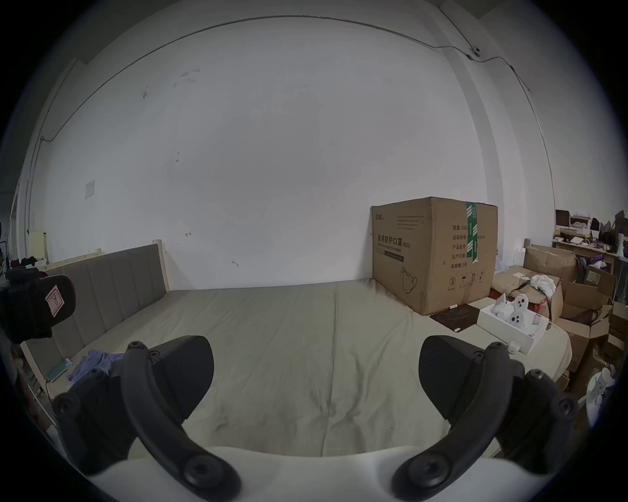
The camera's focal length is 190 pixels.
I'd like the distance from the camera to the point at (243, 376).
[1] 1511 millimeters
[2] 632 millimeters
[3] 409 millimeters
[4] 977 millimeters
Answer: [3] 409 millimeters
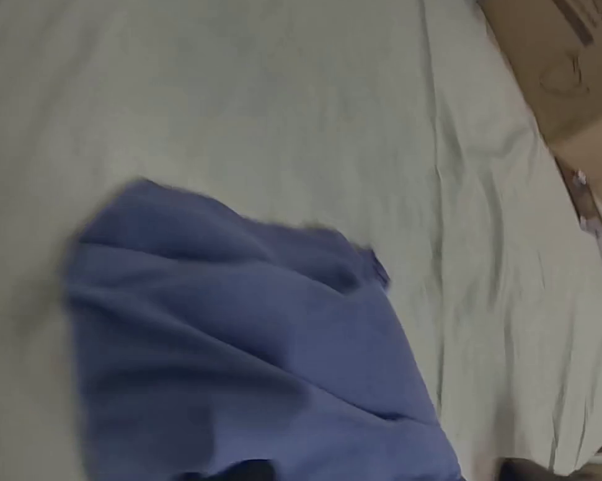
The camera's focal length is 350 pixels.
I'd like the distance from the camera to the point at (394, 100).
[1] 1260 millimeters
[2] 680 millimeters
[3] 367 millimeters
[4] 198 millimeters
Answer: [3] 367 millimeters
